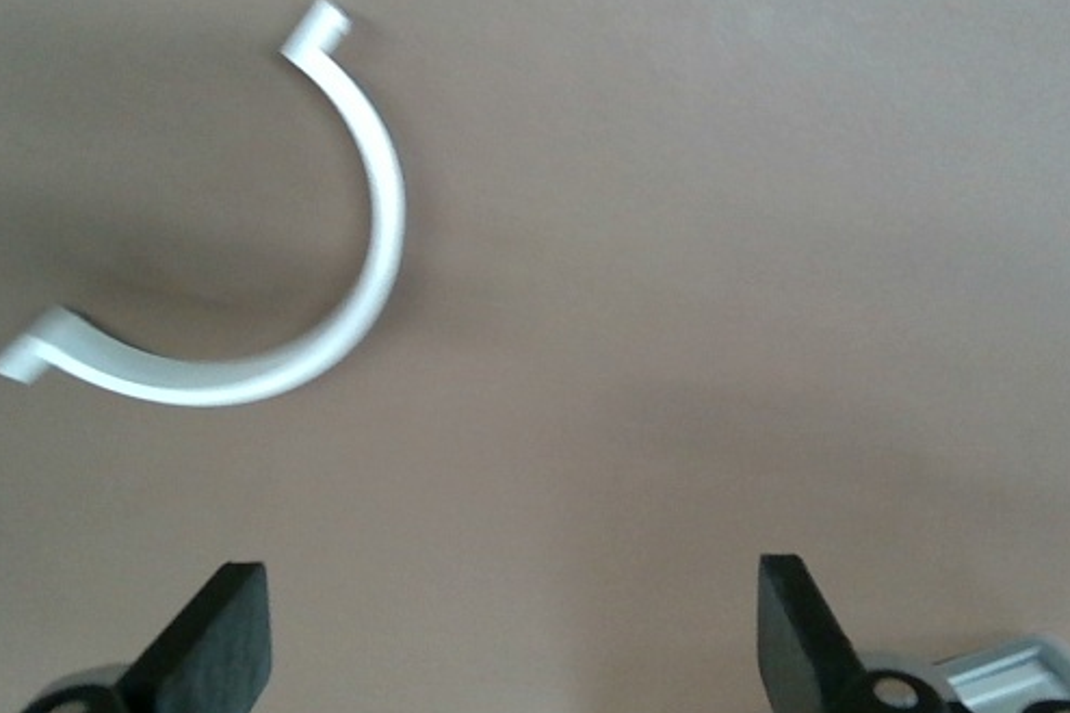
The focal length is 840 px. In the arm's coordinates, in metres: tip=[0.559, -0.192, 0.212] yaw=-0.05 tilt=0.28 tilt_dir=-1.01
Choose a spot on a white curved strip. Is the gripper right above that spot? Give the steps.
White curved strip: pixel (66, 343)
Going straight down, the gripper lands at: (465, 256)
Error right in the image: about -0.160 m
Error up in the image: about -0.020 m
Image right, in the arm's axes = (cos(yaw), sin(yaw)) = (cos(-0.05), sin(-0.05)) = (0.999, -0.050)
Image up, in the arm's axes = (-sin(yaw), cos(yaw)) = (0.050, 0.999)
Move = error right * image right + error up * image up = -0.160 * (0.999, -0.050) + (-0.020) * (0.050, 0.999) = (-0.161, -0.012) m
New position = tip + move = (0.559, -0.192) + (-0.161, -0.012) = (0.398, -0.204) m
Distance to move = sqrt((-0.161)^2 + (-0.012)^2) = 0.161 m
Lined up (within 0.02 m)? 0.161 >= 0.02, so no
